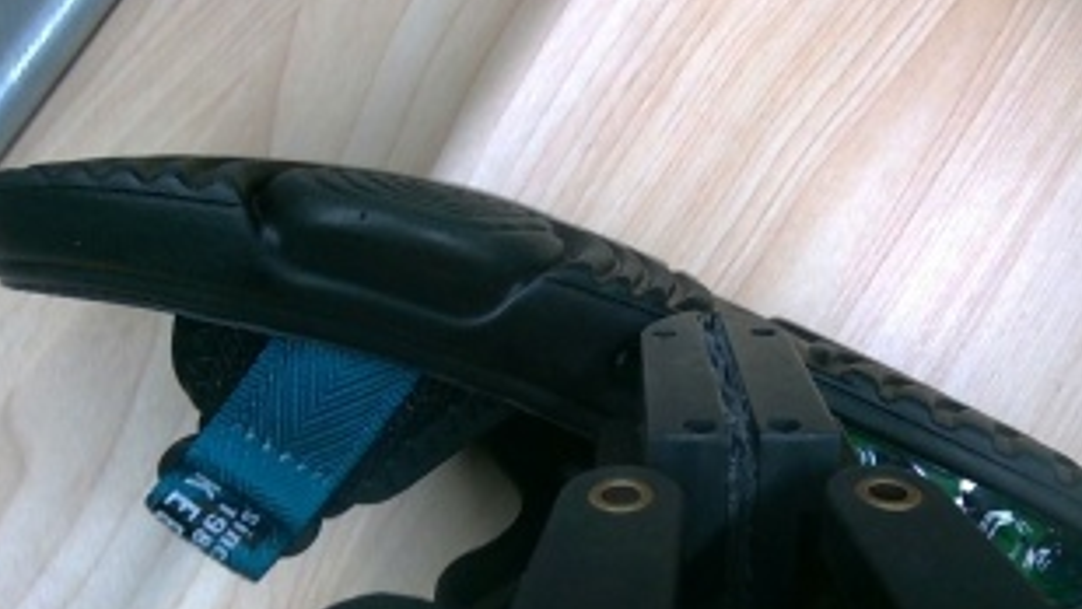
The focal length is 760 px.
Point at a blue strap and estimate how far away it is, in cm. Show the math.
Location: (271, 456)
Edge pixels: (200, 547), (357, 354)
Apparent size = √((357 - 200)² + (547 - 354)²) = 249 px
Actual size ≈ 3.3 cm
Depth = focal length × actual size / apparent size = 760 × 3.3 / 249 = 10.1 cm
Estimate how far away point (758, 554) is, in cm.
8.7
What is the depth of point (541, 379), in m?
0.11
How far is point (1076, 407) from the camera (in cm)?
18.5
